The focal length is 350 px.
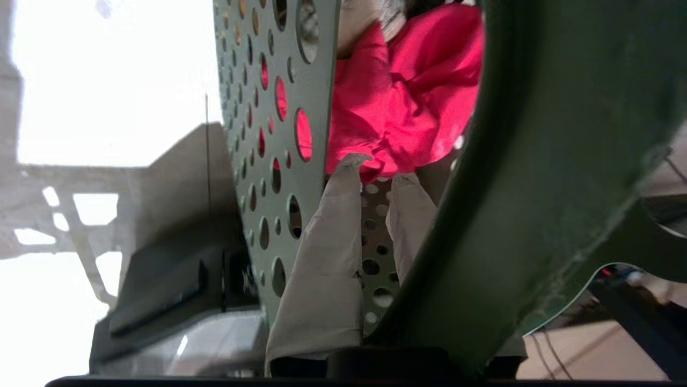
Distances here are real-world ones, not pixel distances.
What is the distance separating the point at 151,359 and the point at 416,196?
0.316 m

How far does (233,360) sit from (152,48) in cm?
34.5

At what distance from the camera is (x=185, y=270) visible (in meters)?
0.339

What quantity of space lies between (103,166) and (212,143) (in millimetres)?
141

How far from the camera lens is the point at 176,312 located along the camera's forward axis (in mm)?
306

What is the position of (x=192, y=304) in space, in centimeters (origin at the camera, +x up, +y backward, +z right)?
(-9.3, -30.2, -12.9)

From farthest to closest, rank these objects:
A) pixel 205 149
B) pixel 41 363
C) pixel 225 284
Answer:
pixel 41 363, pixel 205 149, pixel 225 284

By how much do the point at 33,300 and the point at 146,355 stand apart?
433mm

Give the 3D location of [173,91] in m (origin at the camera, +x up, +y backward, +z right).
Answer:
(0.127, -0.422, -0.204)

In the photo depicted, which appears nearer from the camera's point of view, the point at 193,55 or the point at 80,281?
the point at 193,55

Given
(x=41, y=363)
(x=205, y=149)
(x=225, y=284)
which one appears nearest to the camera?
(x=225, y=284)

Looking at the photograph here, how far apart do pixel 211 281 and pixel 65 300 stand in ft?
1.550

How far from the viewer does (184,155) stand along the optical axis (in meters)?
0.481

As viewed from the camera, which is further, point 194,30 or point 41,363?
point 41,363

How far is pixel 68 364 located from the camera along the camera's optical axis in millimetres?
718

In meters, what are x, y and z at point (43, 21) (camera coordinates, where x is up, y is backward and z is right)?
(0.171, -0.340, -0.290)

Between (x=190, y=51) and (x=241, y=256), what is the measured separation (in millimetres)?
243

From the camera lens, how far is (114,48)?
373 millimetres

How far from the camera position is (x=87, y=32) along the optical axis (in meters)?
0.357

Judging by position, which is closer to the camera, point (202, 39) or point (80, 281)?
point (202, 39)

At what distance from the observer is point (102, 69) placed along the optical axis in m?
0.383

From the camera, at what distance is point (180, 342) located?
12.06 inches

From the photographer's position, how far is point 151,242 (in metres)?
0.564
